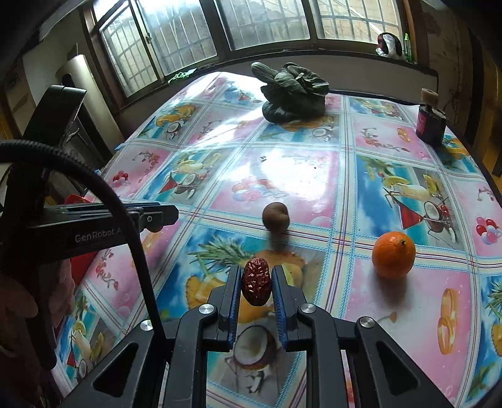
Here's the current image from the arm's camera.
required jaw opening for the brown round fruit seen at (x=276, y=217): 0.022 meters
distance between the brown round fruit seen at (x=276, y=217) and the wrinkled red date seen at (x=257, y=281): 0.060 meters
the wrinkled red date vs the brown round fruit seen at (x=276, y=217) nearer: the wrinkled red date
